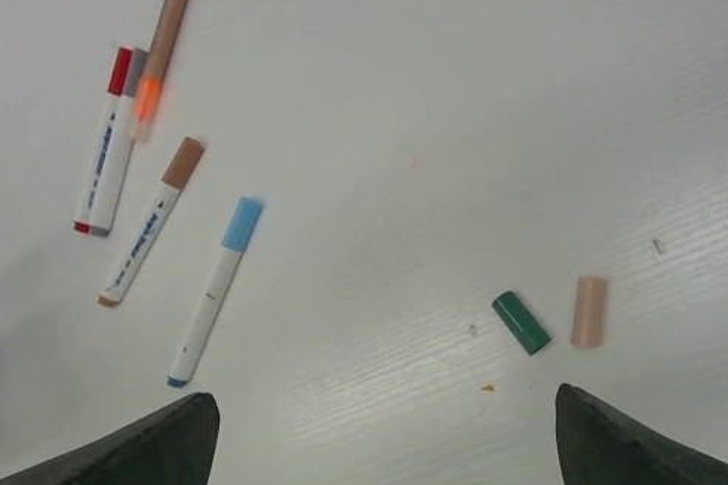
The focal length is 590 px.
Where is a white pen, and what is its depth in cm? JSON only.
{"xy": [239, 233], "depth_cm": 33.5}
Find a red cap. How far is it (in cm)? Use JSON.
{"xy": [123, 57], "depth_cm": 37.0}
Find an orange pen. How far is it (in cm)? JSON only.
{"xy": [166, 42], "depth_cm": 36.1}
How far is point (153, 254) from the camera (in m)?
0.37
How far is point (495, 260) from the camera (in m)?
0.28
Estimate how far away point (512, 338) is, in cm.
27.8
